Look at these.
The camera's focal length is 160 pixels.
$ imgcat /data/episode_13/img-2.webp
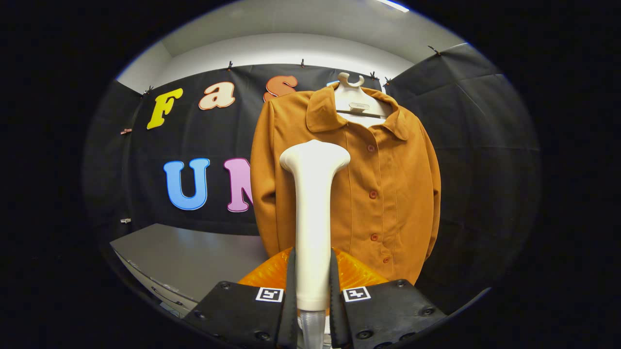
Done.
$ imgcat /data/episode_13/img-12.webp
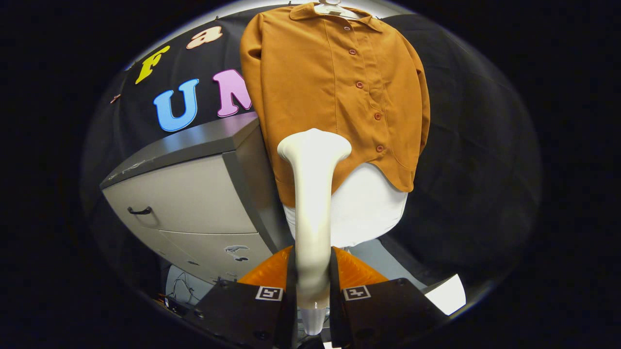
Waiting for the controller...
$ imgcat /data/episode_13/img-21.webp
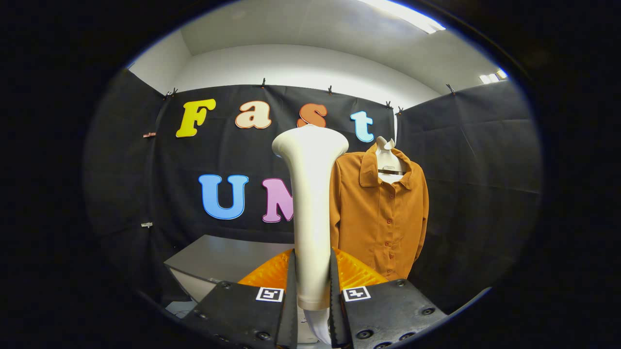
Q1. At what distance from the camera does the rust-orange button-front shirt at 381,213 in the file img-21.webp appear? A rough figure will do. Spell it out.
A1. Four hundred eighty-five millimetres

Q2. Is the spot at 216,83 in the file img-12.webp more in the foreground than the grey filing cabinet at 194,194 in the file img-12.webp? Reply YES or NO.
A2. NO

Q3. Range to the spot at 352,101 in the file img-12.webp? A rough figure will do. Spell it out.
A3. Two hundred seventy-six millimetres

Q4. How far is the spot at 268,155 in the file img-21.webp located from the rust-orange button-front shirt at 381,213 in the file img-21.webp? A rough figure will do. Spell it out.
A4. Seven hundred forty-nine millimetres

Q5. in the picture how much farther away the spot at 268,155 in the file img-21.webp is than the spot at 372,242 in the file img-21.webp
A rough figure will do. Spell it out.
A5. Four hundred eighty millimetres

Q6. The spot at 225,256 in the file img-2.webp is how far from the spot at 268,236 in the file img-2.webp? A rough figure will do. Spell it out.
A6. One hundred seventy-three millimetres

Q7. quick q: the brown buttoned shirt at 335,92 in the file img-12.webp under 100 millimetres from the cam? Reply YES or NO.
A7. NO

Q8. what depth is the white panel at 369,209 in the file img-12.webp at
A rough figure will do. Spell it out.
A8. Four hundred one millimetres

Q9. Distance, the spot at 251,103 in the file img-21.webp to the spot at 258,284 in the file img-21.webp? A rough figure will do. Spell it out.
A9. One thousand one hundred thirty-seven millimetres

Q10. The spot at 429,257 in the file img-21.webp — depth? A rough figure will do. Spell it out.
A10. Seven hundred four millimetres

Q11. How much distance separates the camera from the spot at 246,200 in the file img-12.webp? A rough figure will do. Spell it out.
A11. Two hundred nineteen millimetres

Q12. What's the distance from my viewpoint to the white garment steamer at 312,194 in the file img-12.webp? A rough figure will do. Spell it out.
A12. One hundred thirty-four millimetres

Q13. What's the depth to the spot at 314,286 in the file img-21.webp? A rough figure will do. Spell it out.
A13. Ninety-nine millimetres

